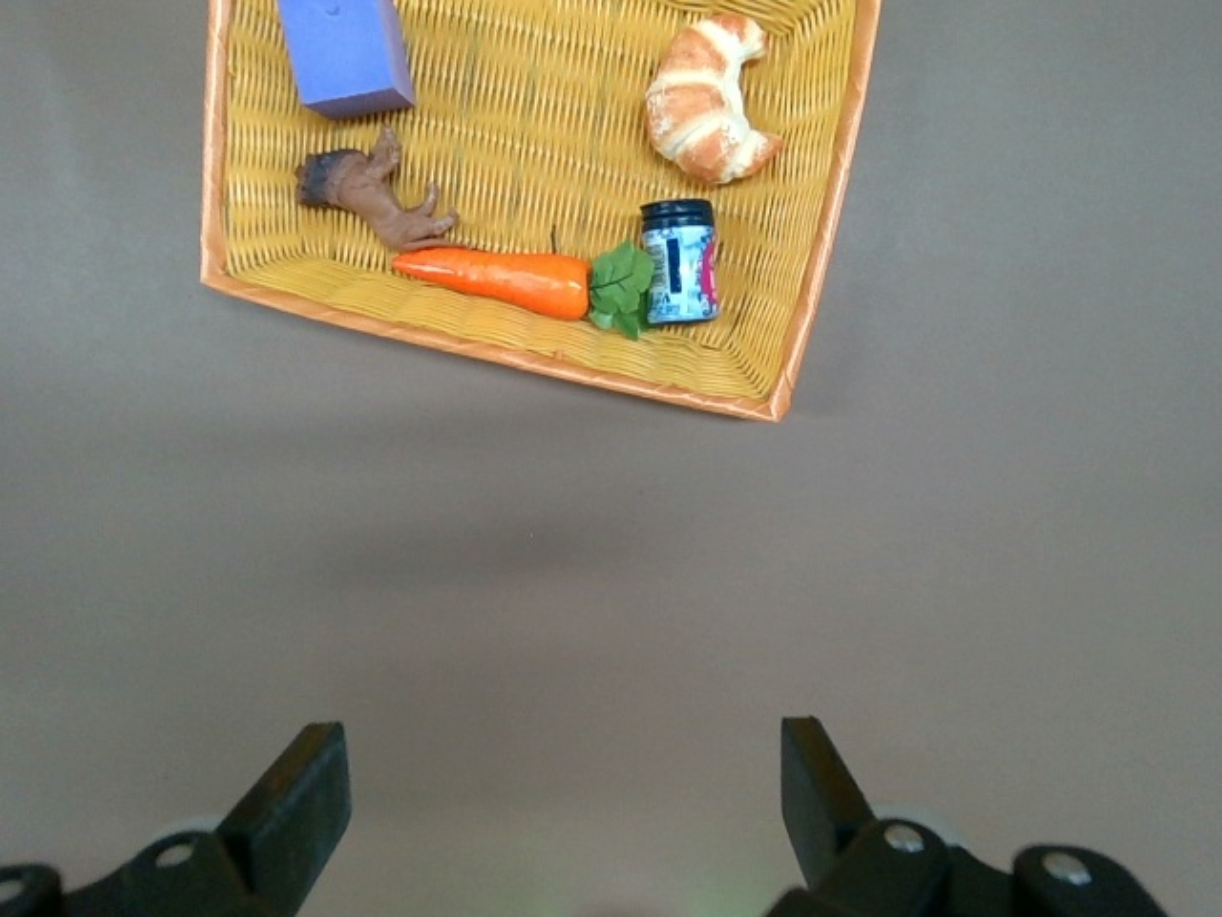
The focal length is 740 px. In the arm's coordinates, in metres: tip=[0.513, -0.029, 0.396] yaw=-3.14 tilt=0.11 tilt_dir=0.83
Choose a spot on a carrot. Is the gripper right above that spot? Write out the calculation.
Carrot: at (548, 285)
Spot straight below the gripper: (636, 439)
Offset right in the picture ≈ -0.056 m
Offset up in the picture ≈ 0.108 m
Picture right, in the arm's axes = (cos(yaw), sin(yaw)) = (cos(-3.14), sin(-3.14)) = (-1.000, -0.002)
Picture up, in the arm's axes = (-sin(yaw), cos(yaw)) = (0.002, -1.000)
Move = offset right · picture right + offset up · picture up = -0.056 · (-1.000, -0.002) + 0.108 · (0.002, -1.000) = (0.056, -0.108) m
Goal = tip + move = (0.513, -0.029) + (0.056, -0.108) = (0.569, -0.137) m
Distance to move = √(0.056² + (-0.108)²) = 0.122 m
Lined up (within 0.02 m)? 0.122 ≥ 0.02, so no
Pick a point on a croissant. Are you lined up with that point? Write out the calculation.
Croissant: at (701, 132)
Spot straight below the gripper: (636, 439)
Offset right in the picture ≈ 0.044 m
Offset up in the picture ≈ 0.199 m
Picture right, in the arm's axes = (cos(yaw), sin(yaw)) = (cos(-3.14), sin(-3.14)) = (-1.000, -0.002)
Picture up, in the arm's axes = (-sin(yaw), cos(yaw)) = (0.002, -1.000)
Move = offset right · picture right + offset up · picture up = 0.044 · (-1.000, -0.002) + 0.199 · (0.002, -1.000) = (-0.044, -0.199) m
Goal = tip + move = (0.513, -0.029) + (-0.044, -0.199) = (0.469, -0.228) m
Distance to move = √((-0.044)² + (-0.199)²) = 0.204 m
Lined up (within 0.02 m)? 0.204 ≥ 0.02, so no
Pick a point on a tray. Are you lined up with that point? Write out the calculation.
Tray: at (524, 125)
Spot straight below the gripper: (636, 439)
Offset right in the picture ≈ -0.075 m
Offset up in the picture ≈ 0.216 m
Picture right, in the arm's axes = (cos(yaw), sin(yaw)) = (cos(-3.14), sin(-3.14)) = (-1.000, -0.002)
Picture up, in the arm's axes = (-sin(yaw), cos(yaw)) = (0.002, -1.000)
Move = offset right · picture right + offset up · picture up = -0.075 · (-1.000, -0.002) + 0.216 · (0.002, -1.000) = (0.075, -0.216) m
Goal = tip + move = (0.513, -0.029) + (0.075, -0.216) = (0.588, -0.245) m
Distance to move = √(0.075² + (-0.216)²) = 0.229 m
Lined up (within 0.02 m)? 0.229 ≥ 0.02, so no
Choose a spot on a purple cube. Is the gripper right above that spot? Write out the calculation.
Purple cube: at (346, 42)
Spot straight below the gripper: (636, 439)
Offset right in the picture ≈ -0.169 m
Offset up in the picture ≈ 0.251 m
Picture right, in the arm's axes = (cos(yaw), sin(yaw)) = (cos(-3.14), sin(-3.14)) = (-1.000, -0.002)
Picture up, in the arm's axes = (-sin(yaw), cos(yaw)) = (0.002, -1.000)
Move = offset right · picture right + offset up · picture up = -0.169 · (-1.000, -0.002) + 0.251 · (0.002, -1.000) = (0.170, -0.251) m
Goal = tip + move = (0.513, -0.029) + (0.170, -0.251) = (0.683, -0.280) m
Distance to move = √(0.170² + (-0.251)²) = 0.303 m
Lined up (within 0.02 m)? 0.303 ≥ 0.02, so no
